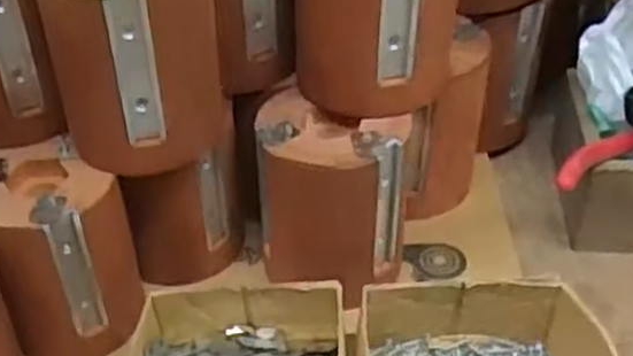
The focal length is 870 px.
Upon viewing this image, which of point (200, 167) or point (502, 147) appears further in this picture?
point (502, 147)

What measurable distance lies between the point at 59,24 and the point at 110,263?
127mm

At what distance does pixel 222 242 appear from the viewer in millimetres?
504

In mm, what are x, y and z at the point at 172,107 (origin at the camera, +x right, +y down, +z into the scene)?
(-67, -33, 408)

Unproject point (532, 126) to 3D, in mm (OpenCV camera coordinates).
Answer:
(143, -33, 616)

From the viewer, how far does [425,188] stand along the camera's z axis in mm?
531

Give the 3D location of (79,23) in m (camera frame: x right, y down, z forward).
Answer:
(-0.102, -0.067, 0.373)

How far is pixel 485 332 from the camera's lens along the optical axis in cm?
45.1

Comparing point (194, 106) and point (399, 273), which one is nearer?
point (194, 106)

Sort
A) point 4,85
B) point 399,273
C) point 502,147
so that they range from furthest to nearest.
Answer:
point 502,147, point 399,273, point 4,85

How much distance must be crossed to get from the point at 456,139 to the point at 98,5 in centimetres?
24.1

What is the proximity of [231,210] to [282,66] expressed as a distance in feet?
0.287

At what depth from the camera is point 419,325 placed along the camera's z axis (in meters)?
0.444

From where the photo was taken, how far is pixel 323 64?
17.58 inches

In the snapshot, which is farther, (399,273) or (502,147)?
(502,147)

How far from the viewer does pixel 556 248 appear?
53.7 centimetres

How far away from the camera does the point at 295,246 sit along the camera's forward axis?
46.5 cm

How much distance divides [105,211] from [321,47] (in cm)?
13.4

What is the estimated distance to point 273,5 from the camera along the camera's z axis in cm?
45.7

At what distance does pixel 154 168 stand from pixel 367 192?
106 millimetres

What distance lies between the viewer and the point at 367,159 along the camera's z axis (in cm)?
43.5

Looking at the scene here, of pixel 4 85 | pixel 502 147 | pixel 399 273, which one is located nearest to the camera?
pixel 4 85

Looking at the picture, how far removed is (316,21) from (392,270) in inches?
5.81
